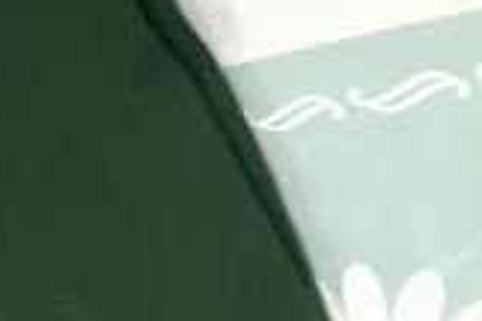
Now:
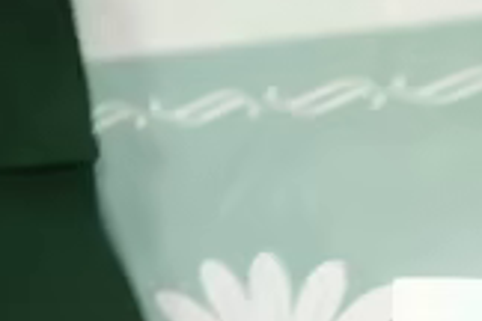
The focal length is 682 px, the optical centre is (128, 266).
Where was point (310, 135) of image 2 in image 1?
[397, 135]
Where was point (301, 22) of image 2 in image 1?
[380, 19]
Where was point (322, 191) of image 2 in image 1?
[413, 194]
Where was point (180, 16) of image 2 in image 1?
[261, 24]
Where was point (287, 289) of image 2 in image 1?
[381, 301]
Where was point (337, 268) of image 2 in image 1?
[434, 277]
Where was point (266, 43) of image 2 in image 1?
[345, 43]
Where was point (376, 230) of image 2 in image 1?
[476, 236]
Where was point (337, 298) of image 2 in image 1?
[437, 313]
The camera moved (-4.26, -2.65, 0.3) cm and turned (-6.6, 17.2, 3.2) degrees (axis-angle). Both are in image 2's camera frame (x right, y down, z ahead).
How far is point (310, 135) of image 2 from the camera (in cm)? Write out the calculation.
Same point in image 1: (397, 135)
Lens distortion: small
Corrected for the turn = (397, 135) rotated by (6.6, -17.2, -3.2) degrees = (174, 54)
Parallax in x = 174 - 310 = -136 px
Pixels from centre = 174 - 128 = 46 px
Depth = (focal length × move right - pixels from centre × move ahead) / parallax = (682 × (-4.26) - 46 × 0.3) / (-136) = (-2905.32 - 13.8) / (-136) = -2919.12 / (-136) = 21.5 cm
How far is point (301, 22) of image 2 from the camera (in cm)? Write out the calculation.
Same point in image 1: (380, 19)
Lens distortion: small
Corrected for the turn = (380, 19) rotated by (6.6, -17.2, -3.2) degrees = (155, -64)
Parallax in x = 155 - 301 = -146 px
Pixels from centre = 155 - 128 = 27 px
Depth = (focal length × move right - pixels from centre × move ahead) / parallax = (682 × (-4.26) - 27 × 0.3) / (-146) = (-2905.32 - 8.1) / (-146) = -2913.42 / (-146) = 20.0 cm
